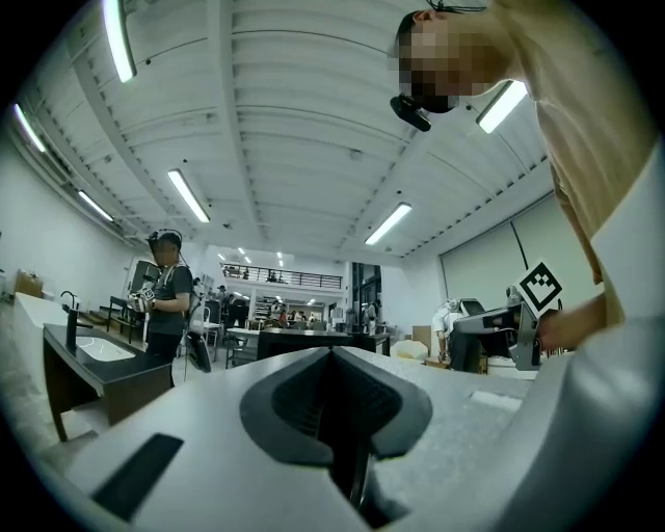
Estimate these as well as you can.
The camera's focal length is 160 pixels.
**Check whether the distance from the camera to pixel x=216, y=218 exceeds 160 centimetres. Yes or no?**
yes

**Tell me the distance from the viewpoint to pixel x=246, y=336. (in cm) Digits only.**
283.1

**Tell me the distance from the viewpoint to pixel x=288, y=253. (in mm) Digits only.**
3957

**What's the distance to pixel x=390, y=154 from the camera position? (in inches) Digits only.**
65.8

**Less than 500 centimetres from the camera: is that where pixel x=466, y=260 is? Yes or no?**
yes

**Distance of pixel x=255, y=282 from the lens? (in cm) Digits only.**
414.0

